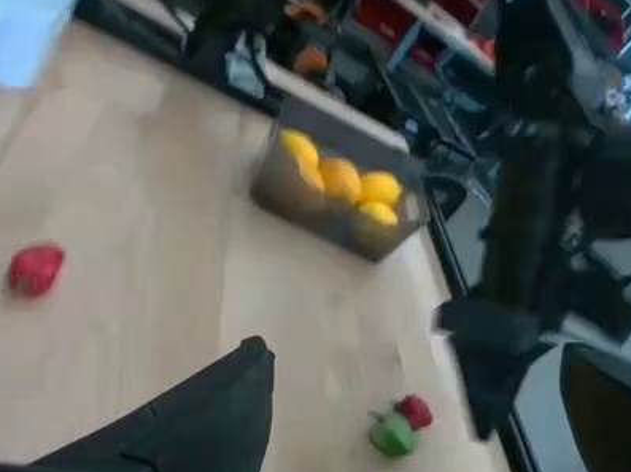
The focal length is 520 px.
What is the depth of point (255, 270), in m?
0.484
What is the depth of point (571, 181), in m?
0.337
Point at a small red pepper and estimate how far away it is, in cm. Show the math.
Pixel: (37, 263)
Edge pixels: (23, 295), (44, 243)
Size in pixels = sqrt((44 - 23)**2 + (295 - 243)**2) = 56 px
True size ~ 3.5 cm
Distance = focal length * true size / size in pixels = 520 * 3.5 / 56 = 32.5 cm
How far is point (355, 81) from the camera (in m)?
2.708
